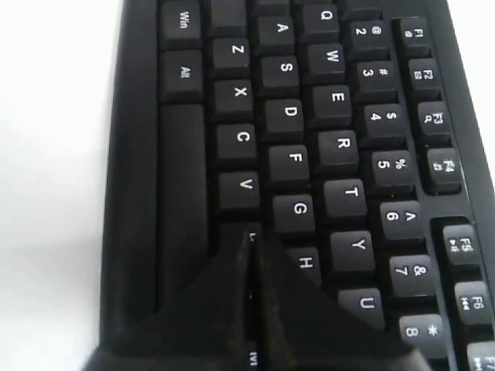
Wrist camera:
<question>How much must you move, and which ways, to put your fingers on the keyboard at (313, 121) (millimetres)?</question>
<answer>right 25, up 40, forward 43</answer>
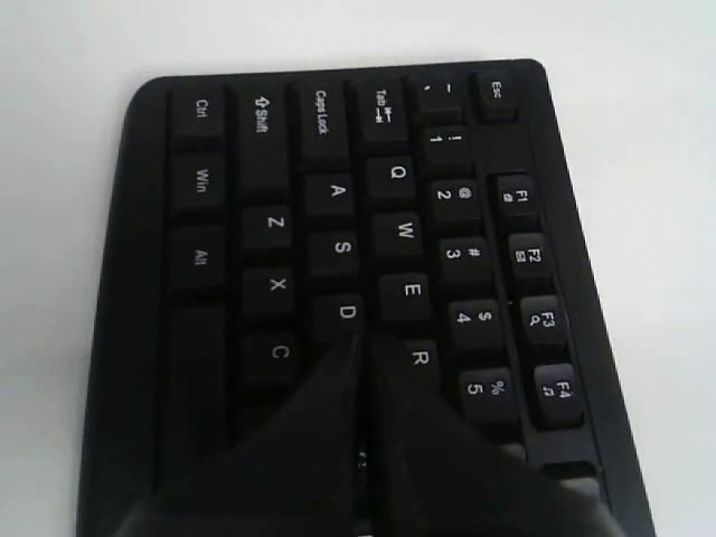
<question>How much must you move, and which ways, to put your fingers on the keyboard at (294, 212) (millimetres)?</question>
<answer>left 20, up 26, forward 57</answer>
